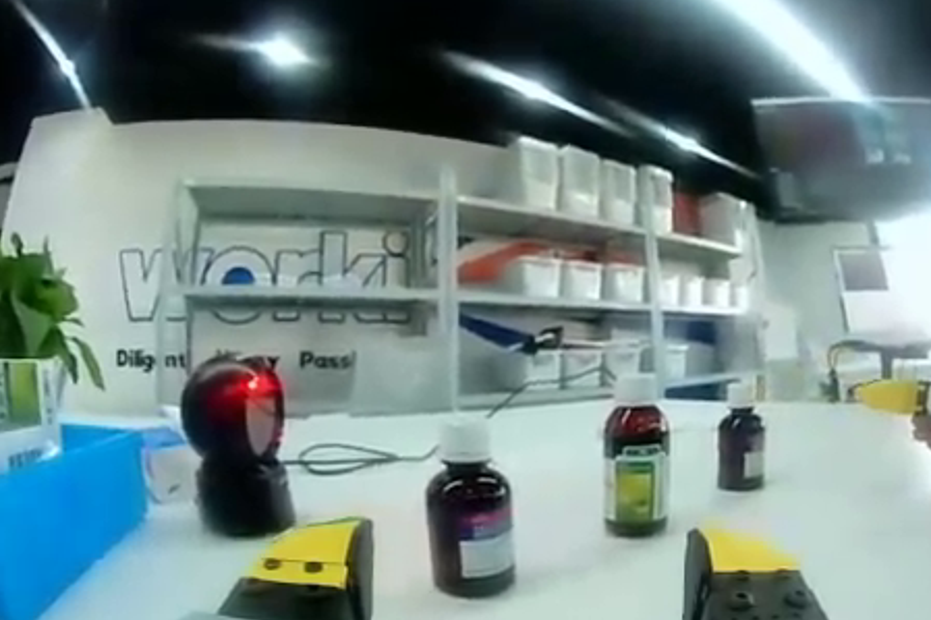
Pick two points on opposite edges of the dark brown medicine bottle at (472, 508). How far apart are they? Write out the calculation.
Real size ≈ 4.4 cm
Edge pixels: (427, 511), (510, 506)
Apparent size = sqrt((510 - 427)^2 + (511 - 506)^2) = 83 px
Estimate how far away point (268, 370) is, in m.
0.312
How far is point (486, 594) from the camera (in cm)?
21.2
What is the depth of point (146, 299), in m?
1.245
